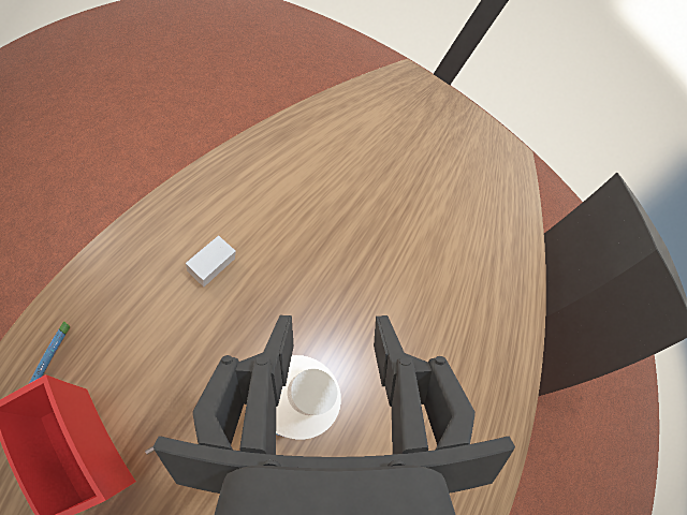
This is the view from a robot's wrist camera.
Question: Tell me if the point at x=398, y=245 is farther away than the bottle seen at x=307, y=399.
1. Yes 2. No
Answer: 1

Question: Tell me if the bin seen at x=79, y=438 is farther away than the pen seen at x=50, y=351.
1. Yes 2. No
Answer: 2

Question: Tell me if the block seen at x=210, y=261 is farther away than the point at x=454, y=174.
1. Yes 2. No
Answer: 2

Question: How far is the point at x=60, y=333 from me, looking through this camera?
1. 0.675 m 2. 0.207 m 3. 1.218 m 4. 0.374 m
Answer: 2

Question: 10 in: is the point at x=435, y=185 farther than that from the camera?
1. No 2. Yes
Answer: 2

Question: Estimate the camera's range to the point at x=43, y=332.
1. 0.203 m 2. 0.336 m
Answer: 1

